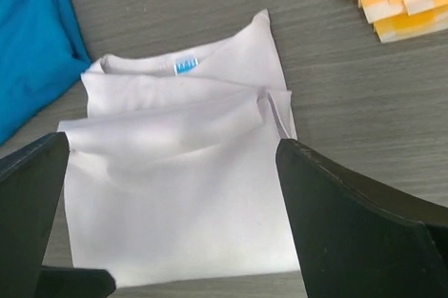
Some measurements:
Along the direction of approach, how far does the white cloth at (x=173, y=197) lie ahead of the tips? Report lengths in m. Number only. 0.055
